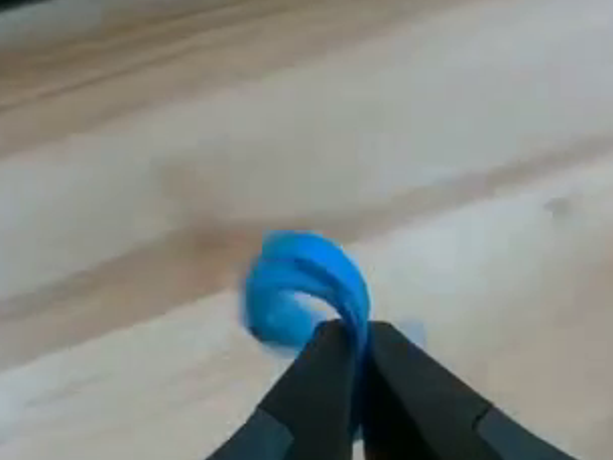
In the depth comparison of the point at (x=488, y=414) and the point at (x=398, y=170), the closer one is the point at (x=488, y=414).
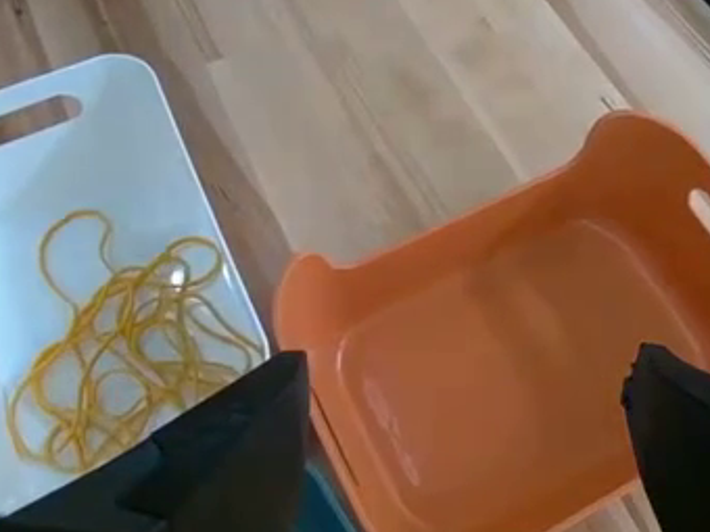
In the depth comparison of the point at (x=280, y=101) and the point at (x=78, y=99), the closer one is the point at (x=78, y=99).
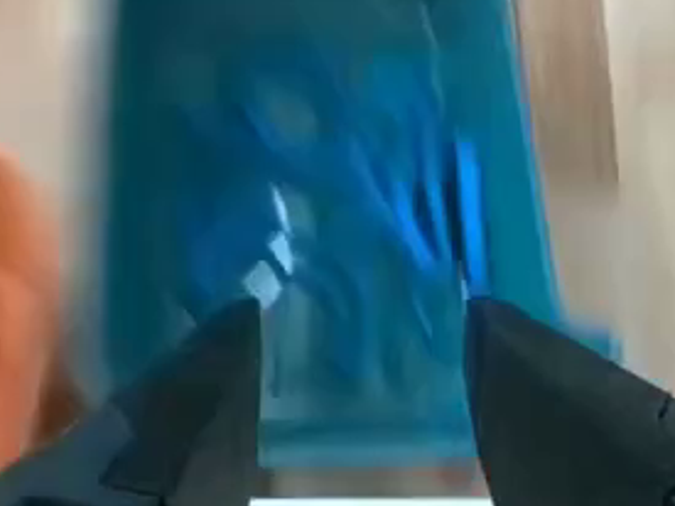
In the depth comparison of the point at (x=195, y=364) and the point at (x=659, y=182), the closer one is the point at (x=195, y=364).
